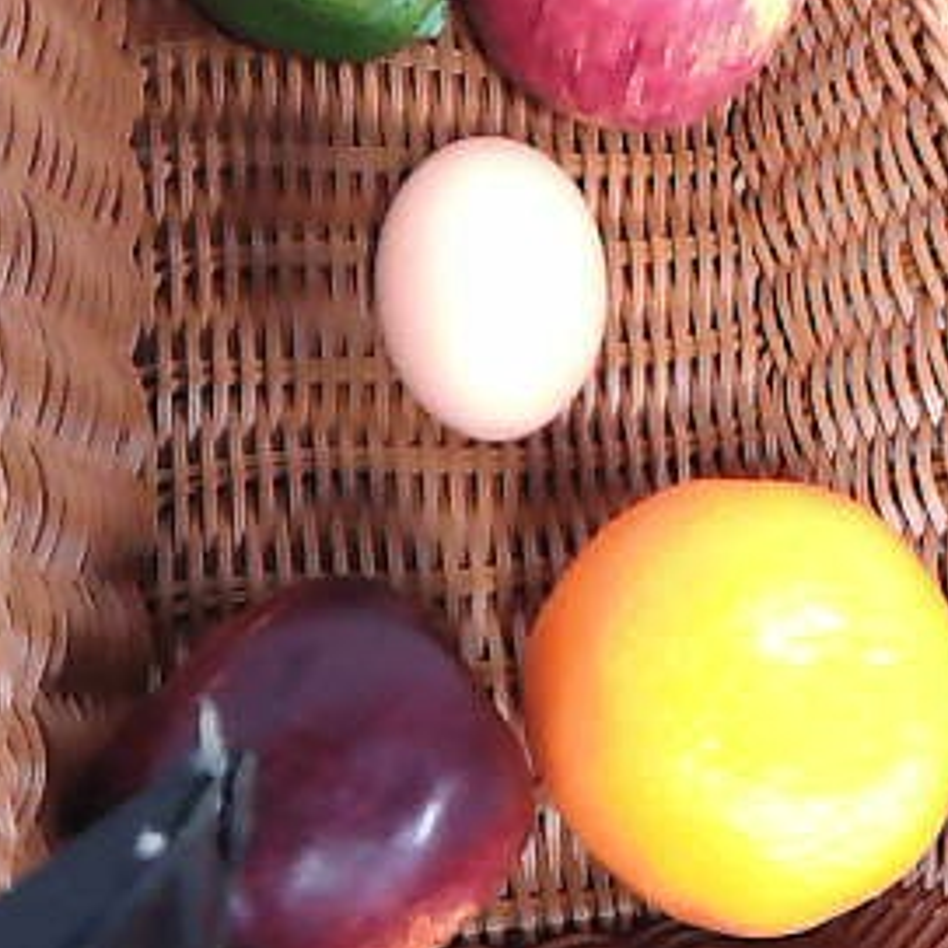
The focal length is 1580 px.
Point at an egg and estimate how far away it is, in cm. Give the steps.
Location: (491, 281)
Opposite edges: (491, 138), (491, 442)
Size in pixels = 442 − 138 = 304 px
Actual size ≈ 5.9 cm
Depth = focal length × actual size / size in pixels = 1580 × 5.9 / 304 = 30.7 cm
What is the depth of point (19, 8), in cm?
27.4
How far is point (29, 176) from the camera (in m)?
0.27
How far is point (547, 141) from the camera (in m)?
0.34
